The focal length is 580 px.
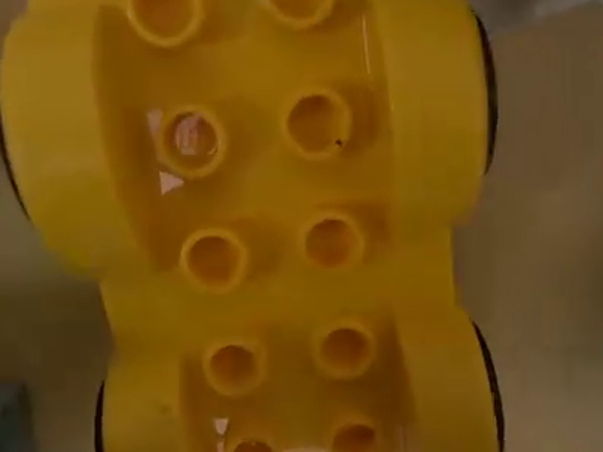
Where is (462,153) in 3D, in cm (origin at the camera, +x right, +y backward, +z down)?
(2.0, -7.4, -0.9)

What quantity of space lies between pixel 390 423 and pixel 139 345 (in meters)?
0.040

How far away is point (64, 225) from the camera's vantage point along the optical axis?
0.074m

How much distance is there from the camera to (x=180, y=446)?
0.080 m

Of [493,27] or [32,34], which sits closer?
[32,34]

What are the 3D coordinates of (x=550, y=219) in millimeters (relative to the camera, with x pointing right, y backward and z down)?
(46, -106, -1)

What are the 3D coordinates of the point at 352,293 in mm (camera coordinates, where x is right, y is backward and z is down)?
(7, -84, 10)

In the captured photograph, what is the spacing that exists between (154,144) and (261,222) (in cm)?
1.7

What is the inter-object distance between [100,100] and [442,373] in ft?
0.188

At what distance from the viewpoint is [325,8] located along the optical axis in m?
0.074

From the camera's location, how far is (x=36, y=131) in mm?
70

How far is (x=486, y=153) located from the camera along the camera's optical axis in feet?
0.248

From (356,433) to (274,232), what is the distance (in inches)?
1.35

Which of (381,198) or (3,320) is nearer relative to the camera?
(381,198)

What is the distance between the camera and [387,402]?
8.7 centimetres

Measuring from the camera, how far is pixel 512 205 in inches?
4.14

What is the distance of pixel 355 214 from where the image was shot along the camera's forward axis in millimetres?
81

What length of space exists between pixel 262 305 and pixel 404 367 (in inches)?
0.88

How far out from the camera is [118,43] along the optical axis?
0.075m

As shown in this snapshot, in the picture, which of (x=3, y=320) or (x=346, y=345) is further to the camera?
(x=3, y=320)

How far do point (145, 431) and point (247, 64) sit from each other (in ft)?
0.170
